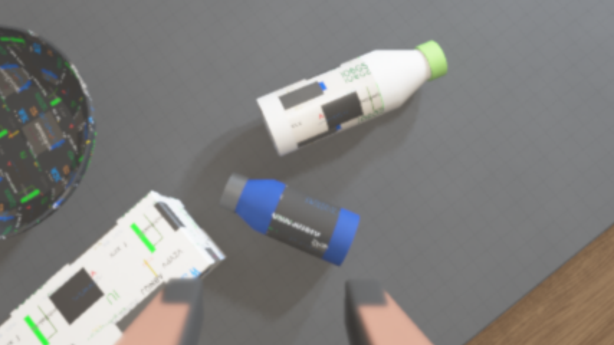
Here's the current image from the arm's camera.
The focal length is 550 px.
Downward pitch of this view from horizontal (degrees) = 83
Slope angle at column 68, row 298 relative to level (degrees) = 0
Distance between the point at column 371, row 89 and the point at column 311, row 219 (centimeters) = 10.8
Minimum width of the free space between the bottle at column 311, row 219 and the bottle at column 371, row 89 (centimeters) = 1.9
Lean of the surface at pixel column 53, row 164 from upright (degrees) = 90
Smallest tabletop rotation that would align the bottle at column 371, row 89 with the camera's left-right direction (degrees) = 23
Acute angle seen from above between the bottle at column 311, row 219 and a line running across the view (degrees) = 22
